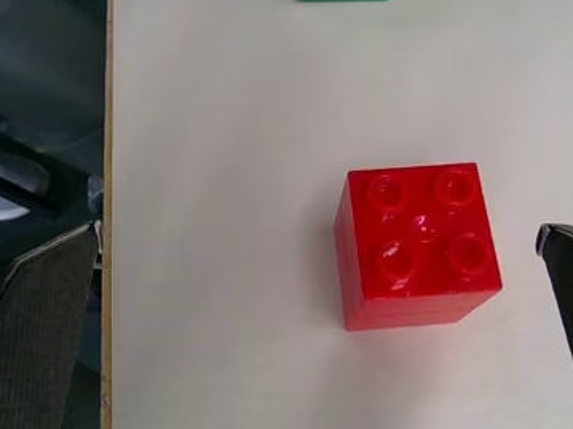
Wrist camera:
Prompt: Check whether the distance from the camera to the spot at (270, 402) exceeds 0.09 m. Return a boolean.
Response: True

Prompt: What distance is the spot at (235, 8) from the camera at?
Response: The z-distance from the camera to the spot at (235, 8) is 0.207 m.

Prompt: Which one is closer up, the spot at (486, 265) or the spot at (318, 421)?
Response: In this photo, of the spot at (486, 265) and the spot at (318, 421), the one closer to the camera is the spot at (486, 265).

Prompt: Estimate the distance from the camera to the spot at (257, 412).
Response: From where the picture was taken, the spot at (257, 412) is about 0.158 m away.

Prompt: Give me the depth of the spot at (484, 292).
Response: In this image, the depth of the spot at (484, 292) is roughly 0.139 m.

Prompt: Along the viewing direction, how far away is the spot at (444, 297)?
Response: In this image, the depth of the spot at (444, 297) is roughly 0.138 m.

